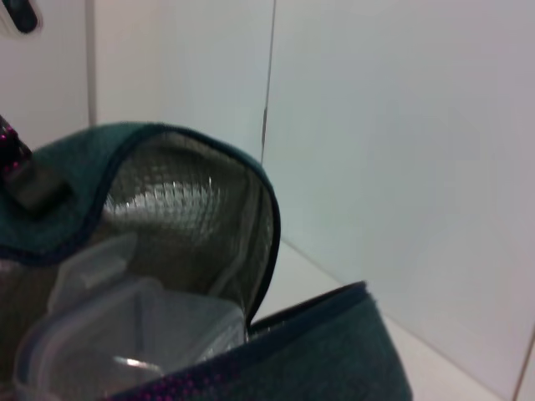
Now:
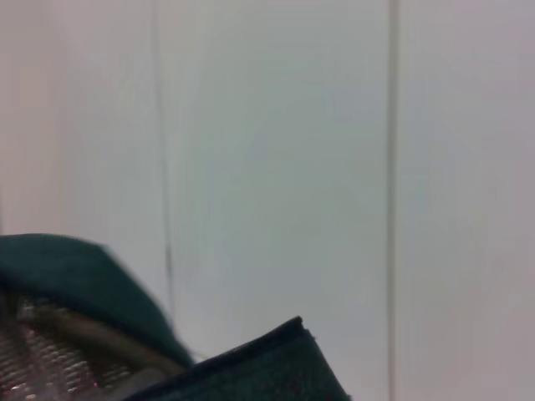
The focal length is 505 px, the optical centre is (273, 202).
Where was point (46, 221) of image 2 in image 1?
[137, 66]
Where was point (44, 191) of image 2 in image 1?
[138, 30]
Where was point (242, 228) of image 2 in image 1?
[367, 107]
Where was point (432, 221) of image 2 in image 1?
out of view
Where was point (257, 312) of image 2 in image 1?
[364, 215]
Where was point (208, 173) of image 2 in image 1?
[336, 26]
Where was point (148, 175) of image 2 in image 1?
[257, 21]
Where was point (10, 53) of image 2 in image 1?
out of view
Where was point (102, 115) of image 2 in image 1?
out of view
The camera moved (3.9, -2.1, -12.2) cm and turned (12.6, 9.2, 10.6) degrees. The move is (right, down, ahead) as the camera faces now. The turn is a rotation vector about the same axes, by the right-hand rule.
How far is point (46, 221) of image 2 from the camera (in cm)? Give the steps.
Match in image 1: (137, 66)
Lens distortion: small
Without the rotation = (137, 66) rotated by (-12.6, -9.2, -10.6) degrees = (37, 211)
Parallax in y = 211 - 221 = -10 px
Pixels from centre = 211 - 202 = 9 px
Depth = (focal length × move down - pixels from centre × move ahead) / parallax = (505 × (-2.1) - 9 × (-12.2)) / (-10) = (-1060.5 - (-109.8)) / (-10) = -950.7 / (-10) = 95.1 cm
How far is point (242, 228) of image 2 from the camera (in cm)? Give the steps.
Match in image 1: (367, 107)
Lens distortion: small
Without the rotation = (367, 107) rotated by (-12.6, -9.2, -10.6) degrees = (276, 212)
Parallax in x = 276 - 242 = 34 px
Pixels from centre = 276 - 273 = 3 px
Depth = (focal length × move right - pixels from centre × move ahead) / parallax = (505 × 3.9 - 3 × (-12.2)) / 34 = (1969.5 - (-36.6)) / 34 = 2006.1 / 34 = 59.0 cm
